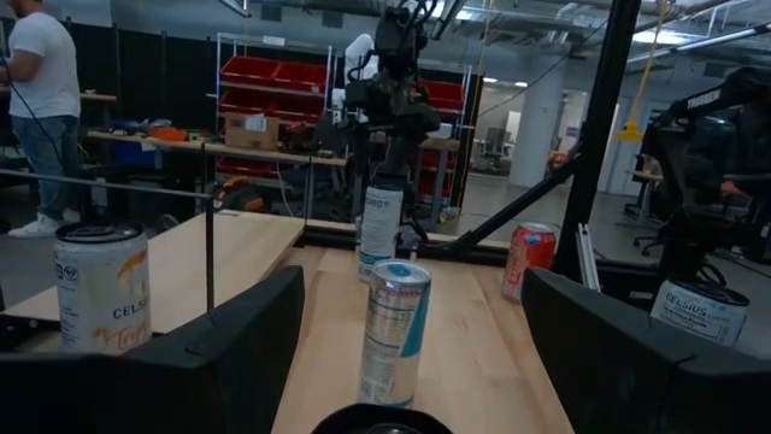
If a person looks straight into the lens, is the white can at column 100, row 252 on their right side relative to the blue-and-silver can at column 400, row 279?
Yes.

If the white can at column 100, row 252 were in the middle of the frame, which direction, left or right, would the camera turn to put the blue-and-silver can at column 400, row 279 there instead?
Right.

